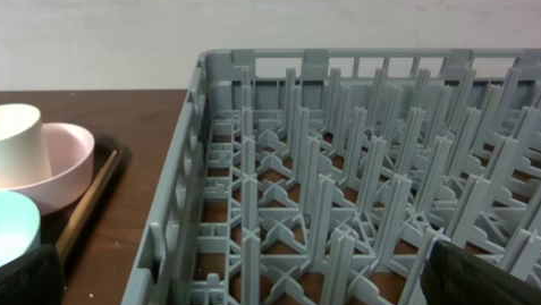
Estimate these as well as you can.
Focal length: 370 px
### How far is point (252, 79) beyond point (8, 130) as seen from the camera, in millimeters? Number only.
164

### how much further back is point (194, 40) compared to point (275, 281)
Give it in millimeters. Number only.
280

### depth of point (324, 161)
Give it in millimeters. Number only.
420

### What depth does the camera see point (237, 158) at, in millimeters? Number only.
417

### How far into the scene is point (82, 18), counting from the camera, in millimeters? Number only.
533

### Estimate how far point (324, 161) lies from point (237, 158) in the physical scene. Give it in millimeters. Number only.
98

